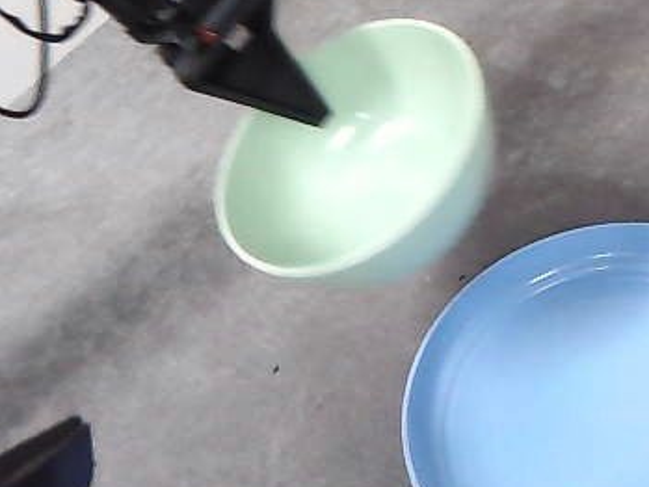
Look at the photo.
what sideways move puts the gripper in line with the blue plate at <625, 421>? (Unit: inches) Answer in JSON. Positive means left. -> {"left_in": -4.2}
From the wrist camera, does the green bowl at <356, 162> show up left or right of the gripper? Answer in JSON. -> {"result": "left"}
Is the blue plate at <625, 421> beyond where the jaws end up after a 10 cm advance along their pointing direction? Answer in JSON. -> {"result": true}
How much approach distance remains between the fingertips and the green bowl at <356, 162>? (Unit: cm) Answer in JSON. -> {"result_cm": 33.7}
